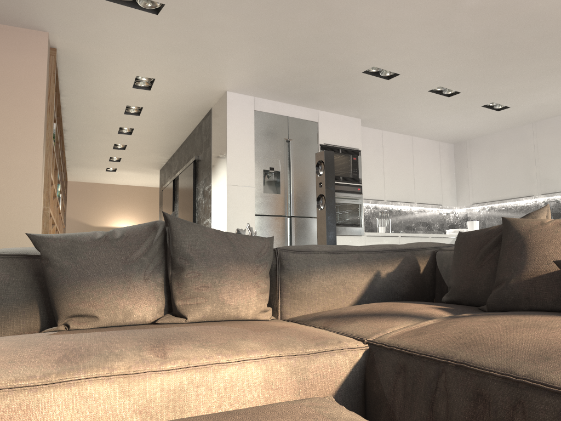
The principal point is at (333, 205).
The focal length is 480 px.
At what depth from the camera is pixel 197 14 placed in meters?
3.64

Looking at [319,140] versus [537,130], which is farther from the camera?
[537,130]

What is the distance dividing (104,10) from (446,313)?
3.36 metres

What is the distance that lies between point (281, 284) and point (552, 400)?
4.46 ft

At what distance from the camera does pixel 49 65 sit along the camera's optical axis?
4075mm

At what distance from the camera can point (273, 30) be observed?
3.92 meters

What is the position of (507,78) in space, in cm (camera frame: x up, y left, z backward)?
(134, -183, -507)

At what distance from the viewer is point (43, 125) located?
3758 mm

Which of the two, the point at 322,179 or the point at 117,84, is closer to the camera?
the point at 322,179

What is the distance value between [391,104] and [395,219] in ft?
6.93

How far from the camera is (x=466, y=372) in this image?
1.01 metres

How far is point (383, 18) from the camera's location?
12.4 ft

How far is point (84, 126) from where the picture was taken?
6.40 meters

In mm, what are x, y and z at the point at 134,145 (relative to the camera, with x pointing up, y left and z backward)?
(927, 3068, -7432)

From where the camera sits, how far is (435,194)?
7476 millimetres

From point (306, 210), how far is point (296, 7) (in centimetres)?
260

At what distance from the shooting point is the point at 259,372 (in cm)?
119

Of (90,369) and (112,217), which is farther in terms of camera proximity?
(112,217)

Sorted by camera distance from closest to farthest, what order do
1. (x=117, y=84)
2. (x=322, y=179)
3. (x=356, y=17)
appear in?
(x=322, y=179) → (x=356, y=17) → (x=117, y=84)

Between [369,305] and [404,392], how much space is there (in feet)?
2.32

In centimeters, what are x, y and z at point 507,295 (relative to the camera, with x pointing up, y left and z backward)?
(-29, -56, -155)

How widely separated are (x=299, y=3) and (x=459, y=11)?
1225mm

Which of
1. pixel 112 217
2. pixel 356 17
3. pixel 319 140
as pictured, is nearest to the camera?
pixel 356 17
